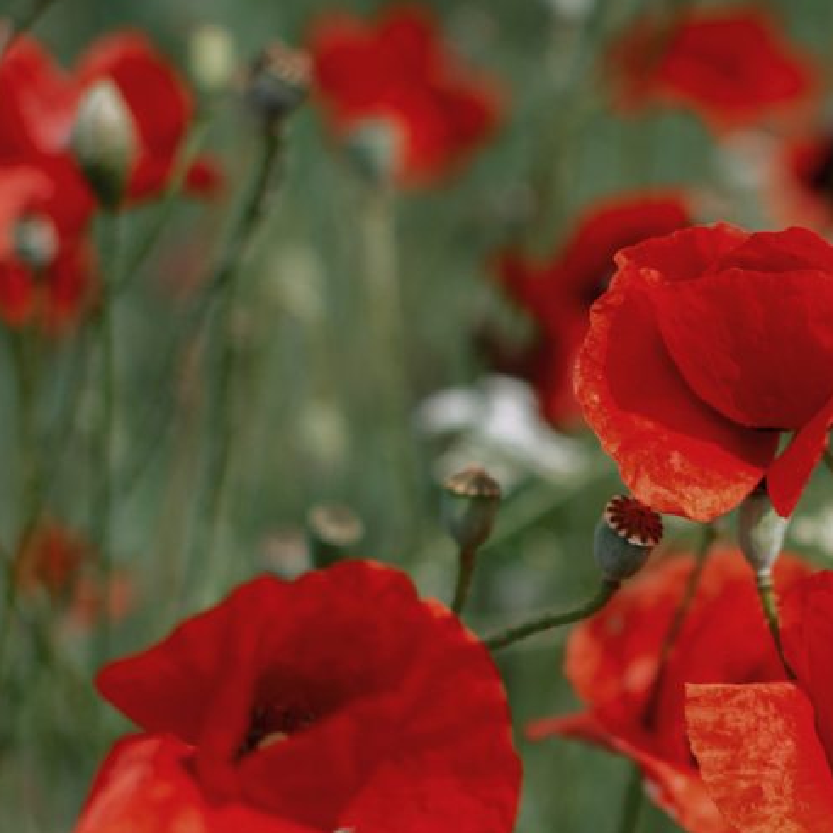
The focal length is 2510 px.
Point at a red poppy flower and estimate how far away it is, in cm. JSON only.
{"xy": [307, 767], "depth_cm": 33.8}
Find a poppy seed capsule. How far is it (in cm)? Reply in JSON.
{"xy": [106, 141], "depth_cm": 41.8}
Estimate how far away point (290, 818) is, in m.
0.34
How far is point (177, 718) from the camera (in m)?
0.35
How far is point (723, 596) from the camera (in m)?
0.40
